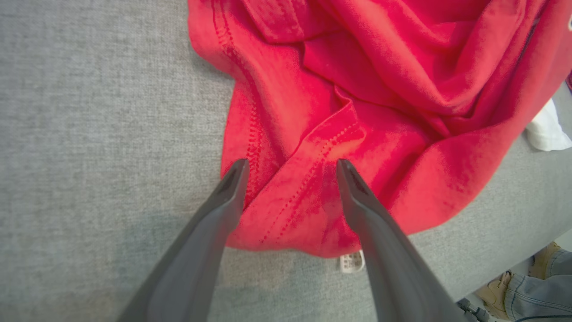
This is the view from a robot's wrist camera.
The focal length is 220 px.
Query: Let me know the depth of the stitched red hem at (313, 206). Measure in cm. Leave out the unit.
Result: 10.7
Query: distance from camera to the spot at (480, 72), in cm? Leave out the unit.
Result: 10.1
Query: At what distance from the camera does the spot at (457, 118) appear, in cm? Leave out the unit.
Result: 11.6
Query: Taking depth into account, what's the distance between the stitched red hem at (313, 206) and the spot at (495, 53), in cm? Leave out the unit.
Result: 11.8
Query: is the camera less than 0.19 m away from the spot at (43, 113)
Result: yes
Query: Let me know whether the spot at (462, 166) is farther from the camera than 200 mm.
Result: no
